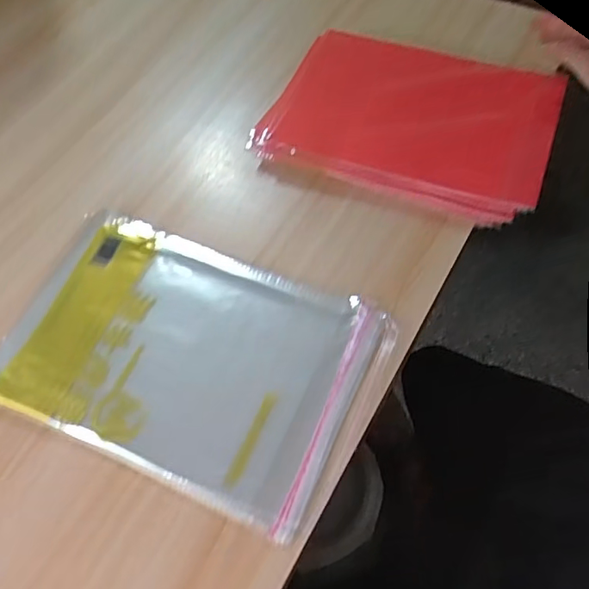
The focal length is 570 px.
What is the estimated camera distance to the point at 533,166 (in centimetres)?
60.7

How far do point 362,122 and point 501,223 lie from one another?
18.7 cm

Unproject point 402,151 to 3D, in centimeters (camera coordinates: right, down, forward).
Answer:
(12.0, -15.9, 62.8)

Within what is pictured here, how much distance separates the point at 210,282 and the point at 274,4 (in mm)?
548

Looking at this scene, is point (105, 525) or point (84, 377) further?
point (84, 377)

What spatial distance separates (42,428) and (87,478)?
0.07 metres

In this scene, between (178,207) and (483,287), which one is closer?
(178,207)

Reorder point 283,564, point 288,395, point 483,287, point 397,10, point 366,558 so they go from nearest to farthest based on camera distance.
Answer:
point 283,564 < point 288,395 < point 366,558 < point 397,10 < point 483,287

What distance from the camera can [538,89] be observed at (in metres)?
0.65

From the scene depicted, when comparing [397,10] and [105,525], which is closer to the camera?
[105,525]

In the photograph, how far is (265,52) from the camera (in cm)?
75.4

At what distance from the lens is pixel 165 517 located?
0.47 m

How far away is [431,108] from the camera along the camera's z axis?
66.2cm

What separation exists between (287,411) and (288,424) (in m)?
0.01

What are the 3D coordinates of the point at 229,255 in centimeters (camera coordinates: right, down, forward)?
(-6.9, -4.2, 60.3)

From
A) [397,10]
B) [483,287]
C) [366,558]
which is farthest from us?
[483,287]

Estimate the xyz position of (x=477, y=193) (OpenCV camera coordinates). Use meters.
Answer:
(0.194, -0.107, 0.601)

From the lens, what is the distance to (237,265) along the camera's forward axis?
598 mm

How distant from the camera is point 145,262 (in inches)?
23.72

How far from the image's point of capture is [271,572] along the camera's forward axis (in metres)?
0.45

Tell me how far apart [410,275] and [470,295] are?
0.89 m

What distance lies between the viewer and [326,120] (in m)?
0.64

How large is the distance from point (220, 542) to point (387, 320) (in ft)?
0.82
